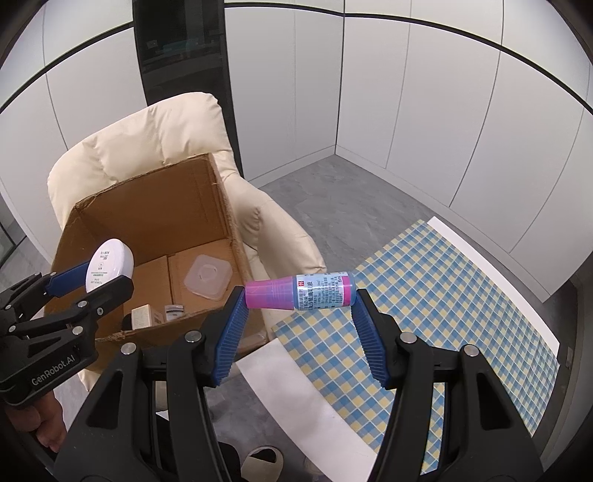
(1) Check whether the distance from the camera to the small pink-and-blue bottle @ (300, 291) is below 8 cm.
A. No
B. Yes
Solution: A
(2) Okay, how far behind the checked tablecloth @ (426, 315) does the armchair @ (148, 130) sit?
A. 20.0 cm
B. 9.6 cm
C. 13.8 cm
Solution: B
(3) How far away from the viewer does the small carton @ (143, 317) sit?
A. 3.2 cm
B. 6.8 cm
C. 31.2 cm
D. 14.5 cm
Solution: C
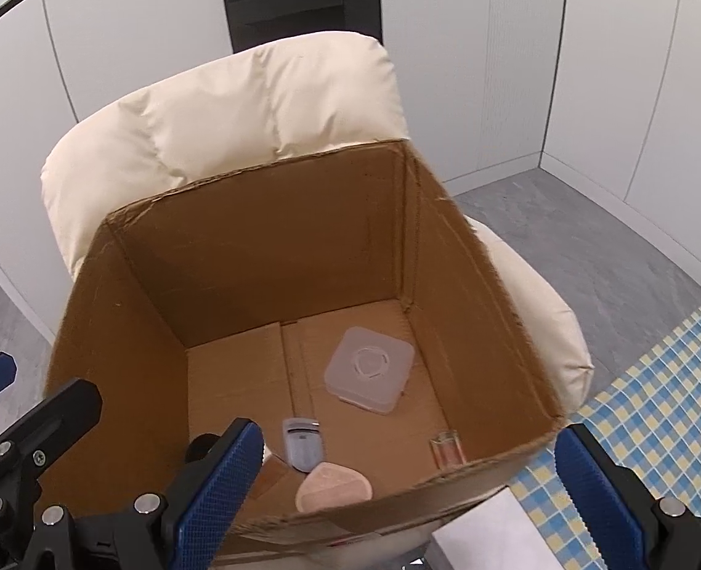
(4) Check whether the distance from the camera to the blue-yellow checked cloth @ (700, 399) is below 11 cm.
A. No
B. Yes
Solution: A
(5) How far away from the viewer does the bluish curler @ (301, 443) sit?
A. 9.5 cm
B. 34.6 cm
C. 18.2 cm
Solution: B
